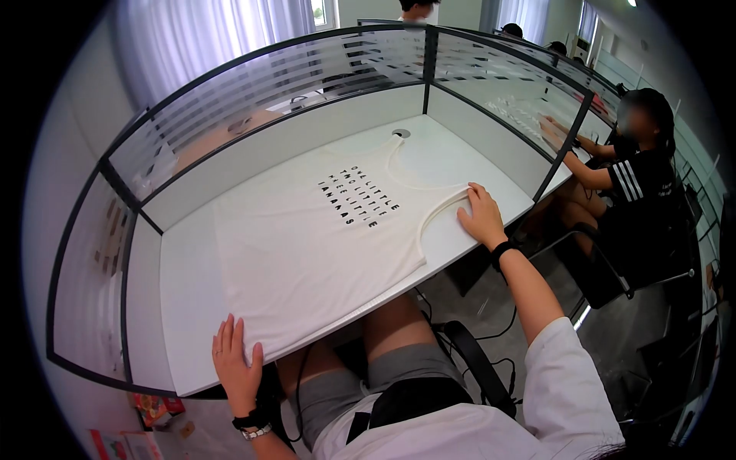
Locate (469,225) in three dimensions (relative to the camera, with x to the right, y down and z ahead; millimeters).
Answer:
(186, -44, 475)

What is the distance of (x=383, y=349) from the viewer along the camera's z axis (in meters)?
0.524

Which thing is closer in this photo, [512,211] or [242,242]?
[242,242]

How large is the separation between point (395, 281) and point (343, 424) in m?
0.320

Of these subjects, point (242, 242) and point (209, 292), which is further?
point (242, 242)

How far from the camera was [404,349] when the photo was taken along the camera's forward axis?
50.8 centimetres

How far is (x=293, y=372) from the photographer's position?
48.1 cm

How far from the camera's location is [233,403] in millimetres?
285

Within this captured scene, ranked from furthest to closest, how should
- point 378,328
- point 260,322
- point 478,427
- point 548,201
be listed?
point 548,201, point 378,328, point 260,322, point 478,427

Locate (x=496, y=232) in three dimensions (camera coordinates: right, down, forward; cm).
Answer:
(23.0, -2.8, 43.0)

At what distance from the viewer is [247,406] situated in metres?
0.282

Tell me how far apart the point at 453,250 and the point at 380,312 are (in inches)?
10.68

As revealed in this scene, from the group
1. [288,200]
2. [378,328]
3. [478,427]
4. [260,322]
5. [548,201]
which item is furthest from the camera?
[548,201]

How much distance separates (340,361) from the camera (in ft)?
1.871

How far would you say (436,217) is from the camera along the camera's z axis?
49.8 centimetres

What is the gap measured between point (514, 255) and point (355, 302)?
29.5 cm

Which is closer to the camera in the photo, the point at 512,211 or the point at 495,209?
the point at 495,209

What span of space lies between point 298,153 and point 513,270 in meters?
0.680

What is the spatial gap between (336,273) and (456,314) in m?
0.979

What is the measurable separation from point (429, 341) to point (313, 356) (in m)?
0.291

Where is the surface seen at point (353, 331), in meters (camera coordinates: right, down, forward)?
(-0.077, 0.238, 0.626)

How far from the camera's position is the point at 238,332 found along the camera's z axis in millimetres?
358

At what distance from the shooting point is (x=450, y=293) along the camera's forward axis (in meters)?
1.209
